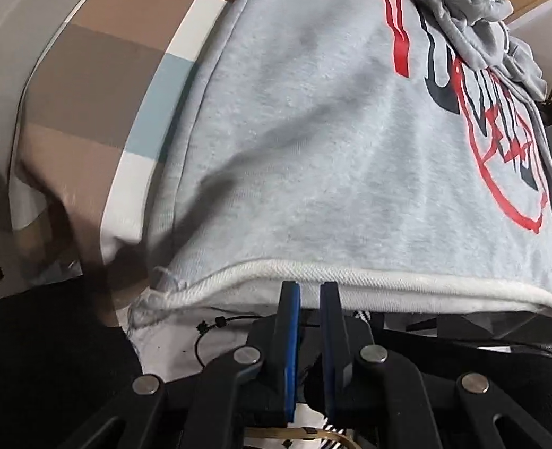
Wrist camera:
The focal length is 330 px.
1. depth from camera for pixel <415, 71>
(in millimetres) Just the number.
231
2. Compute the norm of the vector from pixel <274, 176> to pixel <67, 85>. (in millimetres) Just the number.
108
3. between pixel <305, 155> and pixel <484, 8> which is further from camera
pixel <484, 8>
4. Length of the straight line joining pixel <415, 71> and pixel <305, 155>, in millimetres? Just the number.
157
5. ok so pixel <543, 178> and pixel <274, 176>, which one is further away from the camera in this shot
pixel <543, 178>
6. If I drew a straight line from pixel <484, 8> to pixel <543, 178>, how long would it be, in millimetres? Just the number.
277
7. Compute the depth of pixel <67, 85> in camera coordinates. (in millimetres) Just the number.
116
